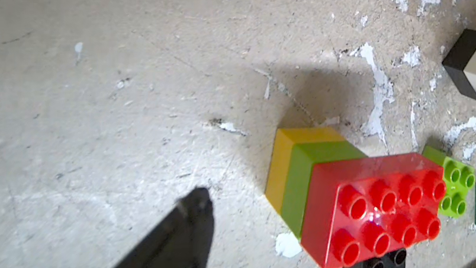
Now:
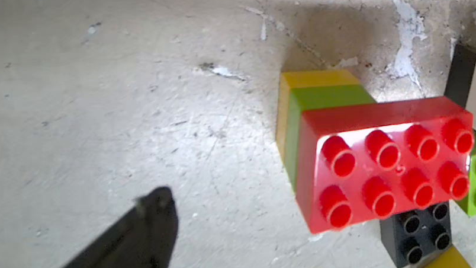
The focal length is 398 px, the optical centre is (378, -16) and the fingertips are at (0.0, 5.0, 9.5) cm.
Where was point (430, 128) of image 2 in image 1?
[416, 178]
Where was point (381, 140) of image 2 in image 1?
[382, 188]
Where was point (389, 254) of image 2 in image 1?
out of view
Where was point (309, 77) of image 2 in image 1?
[301, 133]
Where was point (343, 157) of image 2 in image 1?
[358, 202]
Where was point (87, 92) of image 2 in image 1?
[105, 145]
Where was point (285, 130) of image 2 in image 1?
[283, 182]
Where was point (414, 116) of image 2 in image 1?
[403, 168]
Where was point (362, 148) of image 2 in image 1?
[367, 195]
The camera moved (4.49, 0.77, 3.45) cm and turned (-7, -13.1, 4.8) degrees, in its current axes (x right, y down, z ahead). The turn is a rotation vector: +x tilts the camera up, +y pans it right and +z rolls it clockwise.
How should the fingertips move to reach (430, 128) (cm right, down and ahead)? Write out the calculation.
In image 1: (416, 178)
Lens distortion: small
Without the rotation = (416, 178) rotated by (7, 13.1, -4.8) degrees = (522, 122)
Disparity in x = 522 - 430 = 92 px
Pixels from centre = 522 - 378 = 144 px
Depth = (focal length · move right - pixels from centre · move ahead) / disparity = (398 · 4.49 - 144 · 3.45) / 92 = (1787.02 - 496.8) / 92 = 1290.22 / 92 = 14.0 cm
Right of the camera ≈ 1.8 cm
Down from the camera ≈ 4.8 cm
Offset = (right, down, depth) - fingertips = (1.8, 4.8, 14.0) - (0.0, 5.0, 9.5) = (1.8, -0.2, 4.5) cm
Would closing now pinch that exact spot? no
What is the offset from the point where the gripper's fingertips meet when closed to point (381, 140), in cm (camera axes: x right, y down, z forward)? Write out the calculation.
In image 1: (382, 188)
Lens distortion: small
Without the rotation = (382, 188) rotated by (7, 13.1, -4.8) degrees = (487, 131)
Disparity in x = 487 - 381 = 106 px
Pixels from centre = 487 - 378 = 109 px
Depth = (focal length · move right - pixels from centre · move ahead) / disparity = (398 · 4.49 - 109 · 3.45) / 106 = (1787.02 - 376.05) / 106 = 1410.97 / 106 = 13.3 cm
Right of the camera ≈ 0.1 cm
Down from the camera ≈ 4.9 cm
Offset = (right, down, depth) - fingertips = (0.1, 4.9, 13.3) - (0.0, 5.0, 9.5) = (0.1, -0.1, 3.8) cm
Would closing now pinch that exact spot? no
